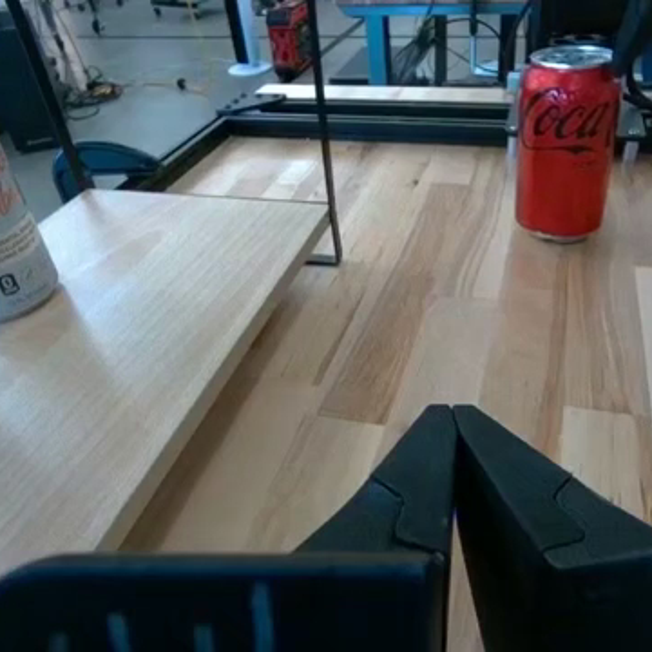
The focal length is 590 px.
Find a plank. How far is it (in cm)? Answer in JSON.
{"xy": [20, 479], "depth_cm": 22.8}
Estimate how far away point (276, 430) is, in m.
0.30
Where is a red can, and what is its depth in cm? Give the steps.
Location: (571, 91)
Edges: (551, 240), (576, 46)
Span in pixels = sqrt((576 - 551)^2 + (240 - 46)^2) = 196 px
True span ≈ 12.8 cm
Depth = focal length * true span / span in pixels = 590 * 12.8 / 196 = 38.5 cm
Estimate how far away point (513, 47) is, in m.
2.56
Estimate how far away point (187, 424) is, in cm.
25.4
